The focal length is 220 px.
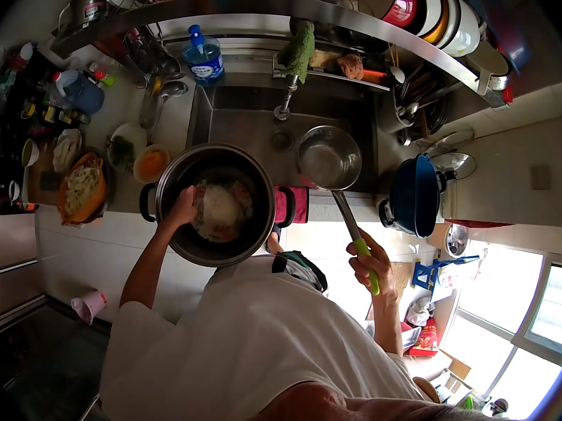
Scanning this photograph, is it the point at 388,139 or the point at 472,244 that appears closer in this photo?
the point at 388,139

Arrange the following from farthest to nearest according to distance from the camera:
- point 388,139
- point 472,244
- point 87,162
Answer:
point 472,244, point 388,139, point 87,162

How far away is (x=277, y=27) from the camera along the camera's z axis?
48.1 centimetres

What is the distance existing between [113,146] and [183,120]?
0.278m

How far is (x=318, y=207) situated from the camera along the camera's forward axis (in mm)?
703

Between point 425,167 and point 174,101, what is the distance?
845mm

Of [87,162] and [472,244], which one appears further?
[472,244]

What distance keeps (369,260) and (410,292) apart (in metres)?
1.747

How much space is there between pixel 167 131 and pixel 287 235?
108.0 cm

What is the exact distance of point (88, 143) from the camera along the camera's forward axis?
1.827 feet

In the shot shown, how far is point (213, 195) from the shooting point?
0.587 metres

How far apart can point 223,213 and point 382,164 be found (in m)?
0.595

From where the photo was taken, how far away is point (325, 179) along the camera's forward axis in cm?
55.9

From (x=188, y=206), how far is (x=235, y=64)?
1.848 ft

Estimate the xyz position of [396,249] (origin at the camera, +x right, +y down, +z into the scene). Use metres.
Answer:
(0.996, 0.341, 1.656)

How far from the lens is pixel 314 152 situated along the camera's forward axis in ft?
1.748

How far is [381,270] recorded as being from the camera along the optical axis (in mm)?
348

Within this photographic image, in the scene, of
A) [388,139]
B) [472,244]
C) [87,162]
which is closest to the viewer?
[87,162]

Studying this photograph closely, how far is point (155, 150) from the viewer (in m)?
0.549

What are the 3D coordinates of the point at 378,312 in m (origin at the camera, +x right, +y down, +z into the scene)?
(0.203, 0.213, 0.380)

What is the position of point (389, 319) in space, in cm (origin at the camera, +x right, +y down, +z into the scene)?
(22.5, 22.6, 36.3)

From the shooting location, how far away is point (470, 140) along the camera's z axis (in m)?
0.557
